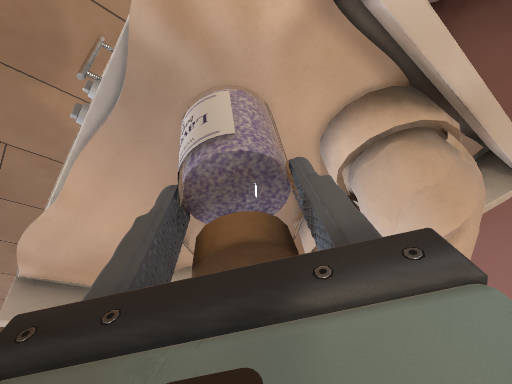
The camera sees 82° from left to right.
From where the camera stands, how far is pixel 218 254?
0.123 metres

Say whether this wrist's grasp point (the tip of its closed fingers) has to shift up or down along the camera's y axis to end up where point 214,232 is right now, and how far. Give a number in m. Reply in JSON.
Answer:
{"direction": "down", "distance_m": 0.019}

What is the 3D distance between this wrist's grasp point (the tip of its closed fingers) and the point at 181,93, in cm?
10.1

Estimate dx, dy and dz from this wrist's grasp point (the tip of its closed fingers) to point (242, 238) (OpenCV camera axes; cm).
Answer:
(0.6, 2.1, -6.5)

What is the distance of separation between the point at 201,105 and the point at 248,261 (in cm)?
10.6

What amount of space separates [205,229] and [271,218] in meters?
0.030

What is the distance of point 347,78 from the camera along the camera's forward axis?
0.246m

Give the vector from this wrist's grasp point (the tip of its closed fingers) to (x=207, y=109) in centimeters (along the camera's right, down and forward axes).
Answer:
(-1.8, -4.8, -0.6)

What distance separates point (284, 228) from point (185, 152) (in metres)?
0.072

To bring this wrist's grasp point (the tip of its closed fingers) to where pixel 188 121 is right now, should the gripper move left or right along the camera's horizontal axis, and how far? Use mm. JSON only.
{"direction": "left", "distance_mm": 31}

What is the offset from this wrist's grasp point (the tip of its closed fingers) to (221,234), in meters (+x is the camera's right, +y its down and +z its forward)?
(-0.003, 0.020, -0.061)

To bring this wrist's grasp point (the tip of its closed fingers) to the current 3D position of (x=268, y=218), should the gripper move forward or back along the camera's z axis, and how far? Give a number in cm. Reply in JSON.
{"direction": "back", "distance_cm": 5.2}

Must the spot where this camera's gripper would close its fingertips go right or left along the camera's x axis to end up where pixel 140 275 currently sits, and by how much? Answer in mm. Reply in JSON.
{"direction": "left", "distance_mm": 30}

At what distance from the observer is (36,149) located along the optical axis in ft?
3.498

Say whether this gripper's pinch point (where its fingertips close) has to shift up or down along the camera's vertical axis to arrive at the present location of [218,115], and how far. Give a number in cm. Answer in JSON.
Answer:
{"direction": "up", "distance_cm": 4.2}

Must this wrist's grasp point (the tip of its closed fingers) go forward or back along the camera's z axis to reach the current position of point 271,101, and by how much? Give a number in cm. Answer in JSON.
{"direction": "forward", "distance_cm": 6.5}

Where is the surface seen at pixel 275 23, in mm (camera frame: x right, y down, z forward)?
(13, -116, 204)

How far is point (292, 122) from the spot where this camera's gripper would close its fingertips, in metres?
0.114

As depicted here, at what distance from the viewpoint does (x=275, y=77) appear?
23.5 centimetres

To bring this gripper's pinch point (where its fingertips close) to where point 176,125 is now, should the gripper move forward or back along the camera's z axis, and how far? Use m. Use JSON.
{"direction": "forward", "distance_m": 0.067}
